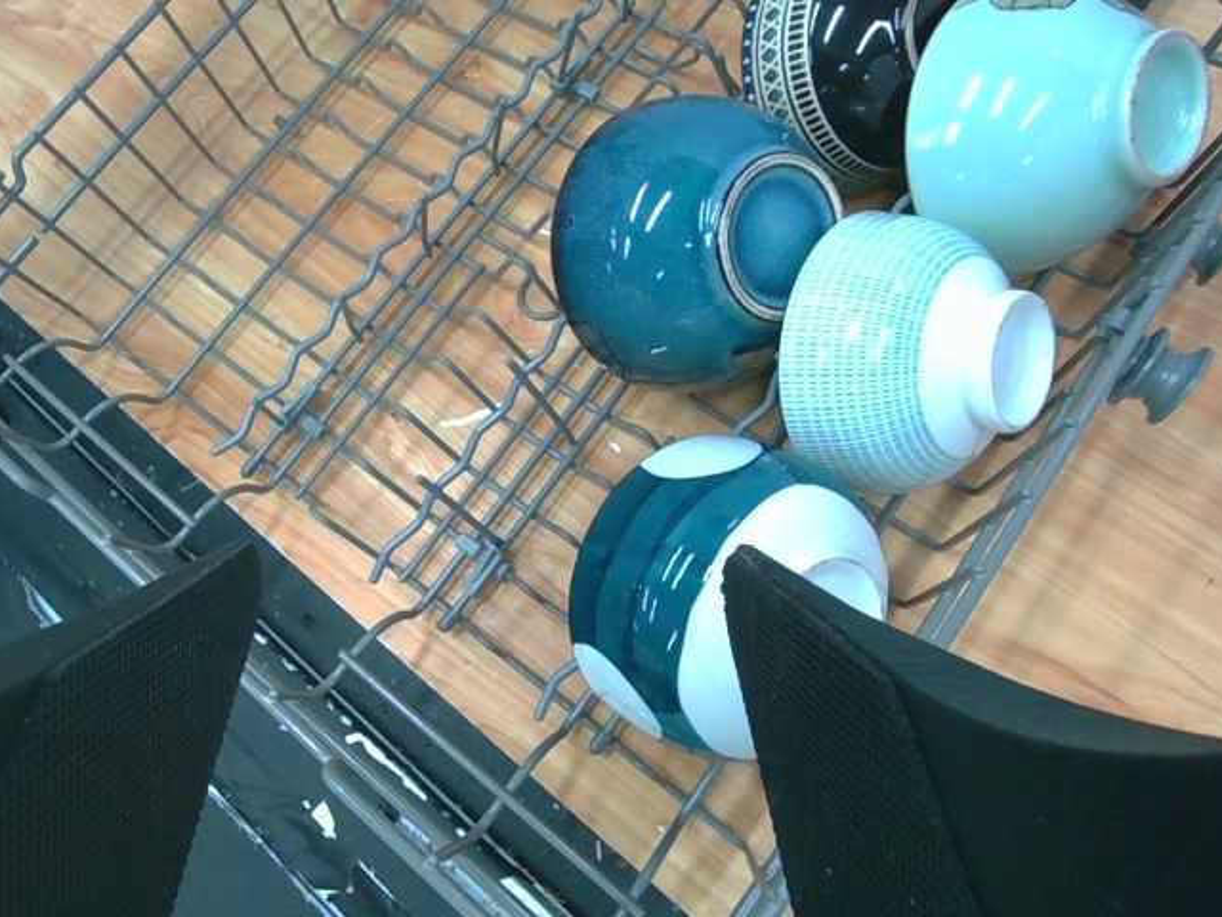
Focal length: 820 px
[request] What's the actual width across the dark teal bowl at pixel (x=699, y=205)? Use meters. Answer in JSON.
[reply] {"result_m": 0.095}
[request] From this vantage point, how far off is the pale mint bowl at pixel (x=1060, y=90)? Use meters. Answer in JSON.
[reply] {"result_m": 0.288}
[request] How much is the distance from the pale mint bowl at pixel (x=1060, y=90) to the dark teal bowl at pixel (x=699, y=205)? Use meters. Answer in JSON.
[reply] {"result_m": 0.135}
